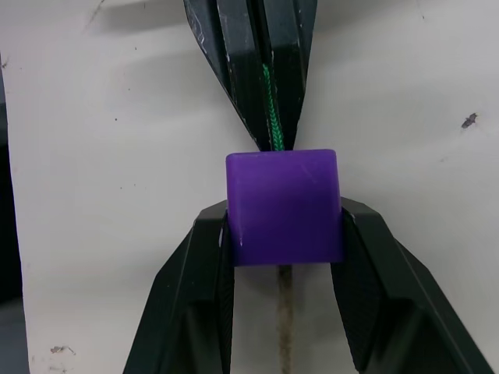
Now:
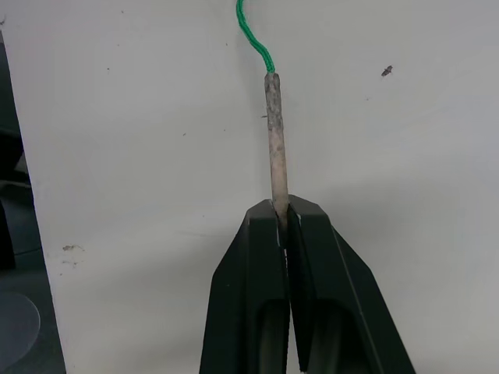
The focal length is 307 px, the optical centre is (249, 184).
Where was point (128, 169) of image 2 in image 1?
[133, 247]
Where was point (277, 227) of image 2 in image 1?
on the gripper
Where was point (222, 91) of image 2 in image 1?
[251, 149]
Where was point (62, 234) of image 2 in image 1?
[53, 326]
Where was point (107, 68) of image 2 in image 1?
[115, 118]
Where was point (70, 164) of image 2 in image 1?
[67, 238]
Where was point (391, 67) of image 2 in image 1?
[474, 115]
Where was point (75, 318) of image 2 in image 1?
out of view
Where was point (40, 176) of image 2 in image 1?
[32, 251]
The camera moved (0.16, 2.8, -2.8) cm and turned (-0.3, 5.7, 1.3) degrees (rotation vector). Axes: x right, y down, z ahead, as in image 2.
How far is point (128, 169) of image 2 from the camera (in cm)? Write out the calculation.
Same point in image 1: (133, 247)
Lens distortion: small
With the camera's turn undone = (133, 247) rotated by (0.3, -5.7, -1.3) degrees = (98, 251)
Parallax in y = 251 - 169 = 82 px
Pixels from centre = 251 - 184 = 67 px
Depth = (focal length * move down - pixels from centre * move ahead) / parallax = (307 * 2.8 - 67 * (-2.8)) / 82 = (859.6 - (-187.6)) / 82 = 1047.2 / 82 = 12.8 cm
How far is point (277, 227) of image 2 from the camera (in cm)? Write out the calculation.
Same point in image 1: it moves with the camera, so can't triangulate
Depth by eye ~ 7.3 cm
